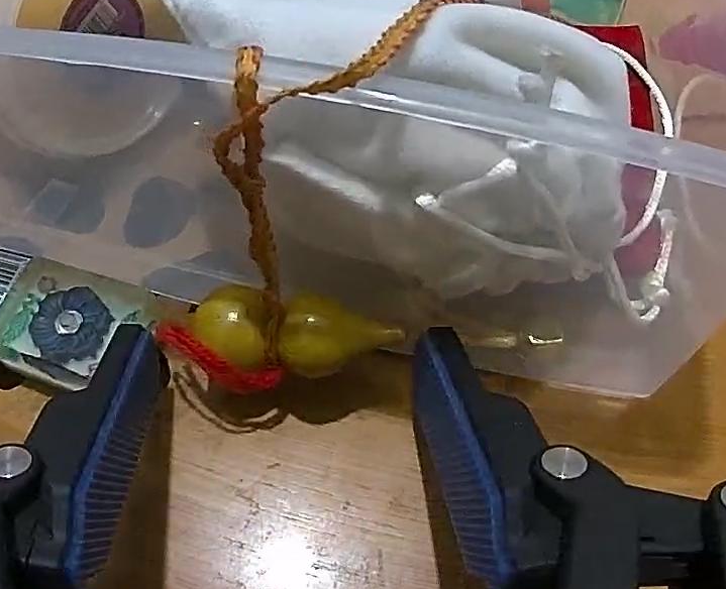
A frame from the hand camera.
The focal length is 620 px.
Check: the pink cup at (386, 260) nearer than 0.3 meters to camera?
I'd need a view that shows the pink cup, and this one doesn't.

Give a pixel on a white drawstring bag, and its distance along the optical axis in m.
(477, 52), 0.09 meters

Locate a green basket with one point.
I can't spot any green basket.

